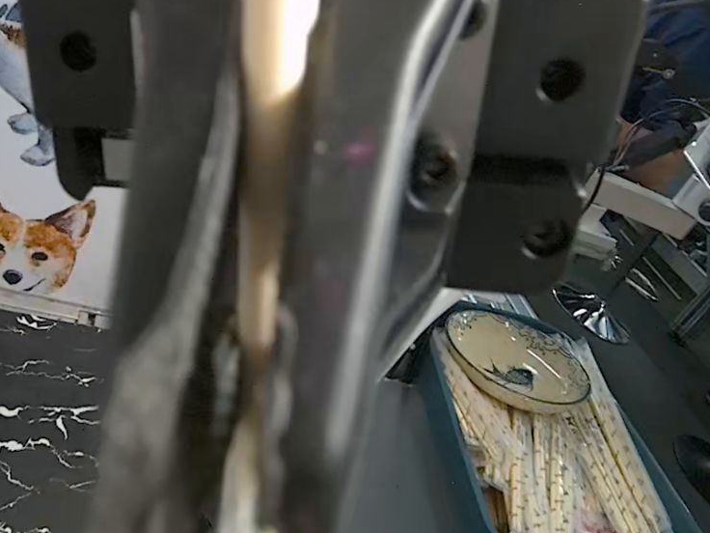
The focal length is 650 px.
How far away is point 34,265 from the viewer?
0.692m

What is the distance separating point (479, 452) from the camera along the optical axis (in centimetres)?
71.1

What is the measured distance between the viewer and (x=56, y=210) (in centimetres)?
66.0

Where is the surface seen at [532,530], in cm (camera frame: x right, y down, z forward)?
(15.7, 22.8, 67.0)

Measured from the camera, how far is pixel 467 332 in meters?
0.867

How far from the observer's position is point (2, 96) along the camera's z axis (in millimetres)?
571

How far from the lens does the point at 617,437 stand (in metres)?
0.833

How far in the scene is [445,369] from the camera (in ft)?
2.586

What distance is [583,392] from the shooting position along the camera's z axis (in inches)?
33.42

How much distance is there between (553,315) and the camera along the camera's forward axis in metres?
0.996
